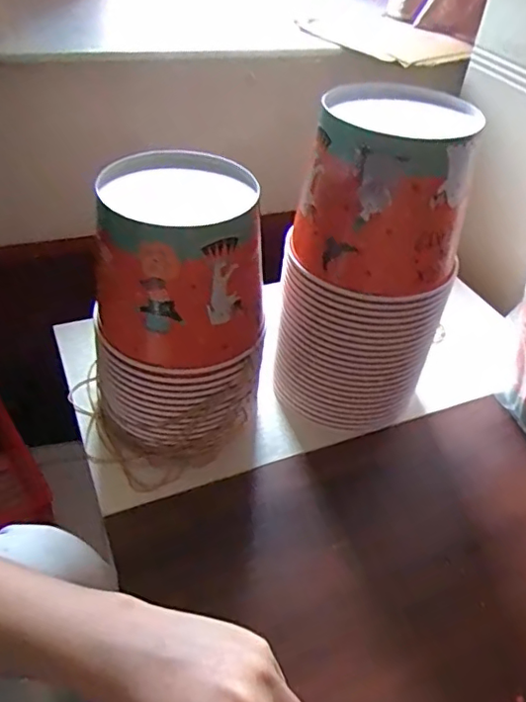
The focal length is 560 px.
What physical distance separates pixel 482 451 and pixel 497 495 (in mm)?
56

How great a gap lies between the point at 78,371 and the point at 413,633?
433 mm

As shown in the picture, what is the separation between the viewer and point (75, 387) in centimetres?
61.6

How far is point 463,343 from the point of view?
2.523 ft

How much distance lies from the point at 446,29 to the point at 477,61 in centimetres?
19.8

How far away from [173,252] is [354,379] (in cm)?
24.7

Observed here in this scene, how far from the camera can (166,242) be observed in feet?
1.360

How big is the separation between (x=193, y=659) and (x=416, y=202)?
1.160 ft

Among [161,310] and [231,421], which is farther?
[231,421]

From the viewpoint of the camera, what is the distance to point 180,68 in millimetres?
809

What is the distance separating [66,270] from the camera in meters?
0.932

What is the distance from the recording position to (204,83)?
0.827 meters

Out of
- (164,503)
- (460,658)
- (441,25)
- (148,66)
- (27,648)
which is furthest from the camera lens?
(441,25)

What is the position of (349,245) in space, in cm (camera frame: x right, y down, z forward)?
(7.3, -8.9, 47.3)

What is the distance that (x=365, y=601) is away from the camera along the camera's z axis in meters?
0.472

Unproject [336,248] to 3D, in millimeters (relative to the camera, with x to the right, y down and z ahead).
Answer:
(63, -88, 481)

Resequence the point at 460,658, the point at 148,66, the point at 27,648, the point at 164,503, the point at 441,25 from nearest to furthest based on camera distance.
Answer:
the point at 27,648 → the point at 460,658 → the point at 164,503 → the point at 148,66 → the point at 441,25

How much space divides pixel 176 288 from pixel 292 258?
14.1 cm

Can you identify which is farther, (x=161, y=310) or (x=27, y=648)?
(x=161, y=310)

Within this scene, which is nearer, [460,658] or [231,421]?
[460,658]

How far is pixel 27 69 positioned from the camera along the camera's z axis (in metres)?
0.696

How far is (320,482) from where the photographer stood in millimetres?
553

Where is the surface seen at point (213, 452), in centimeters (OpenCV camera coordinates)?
(-5.0, 10.1, 55.7)
